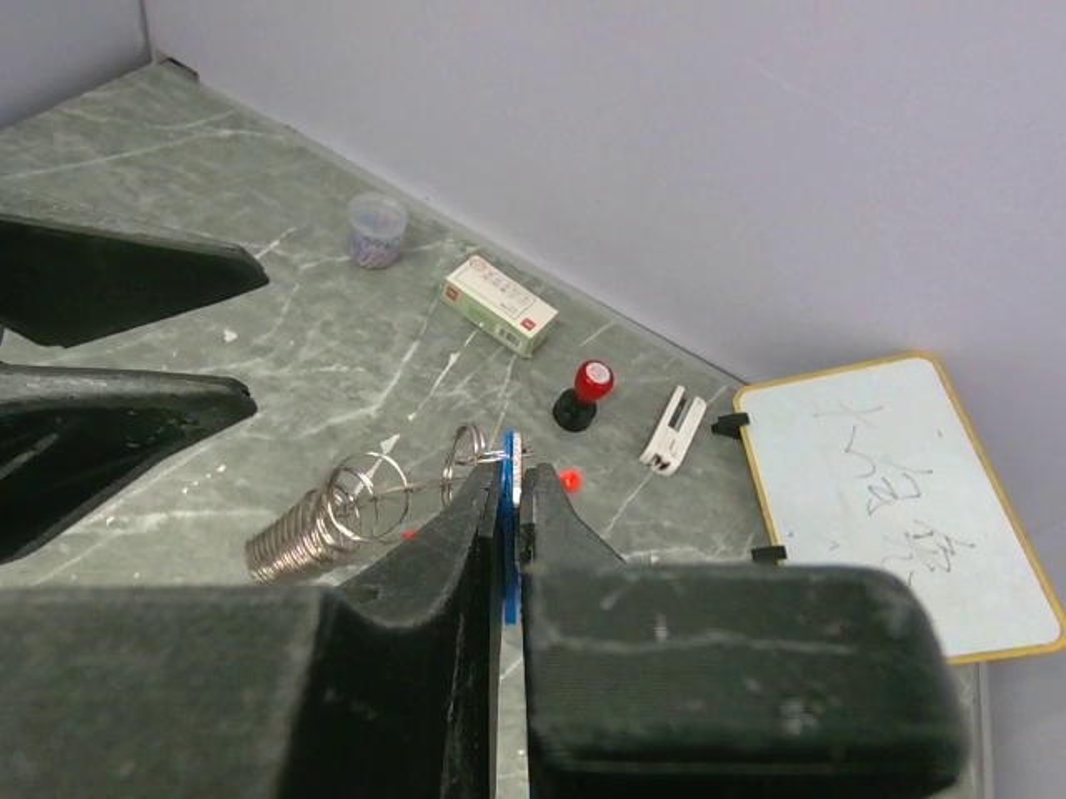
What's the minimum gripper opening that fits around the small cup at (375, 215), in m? Just about 0.052 m.
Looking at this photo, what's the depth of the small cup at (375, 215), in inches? The depth is 26.2 in.
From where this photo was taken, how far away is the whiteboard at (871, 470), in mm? The depth is 633 mm.
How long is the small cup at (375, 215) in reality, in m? That's around 0.079 m.
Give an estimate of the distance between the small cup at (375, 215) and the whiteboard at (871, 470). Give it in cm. That's roughly 55.4 cm.
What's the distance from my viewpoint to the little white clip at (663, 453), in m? The little white clip at (663, 453) sits about 0.640 m away.
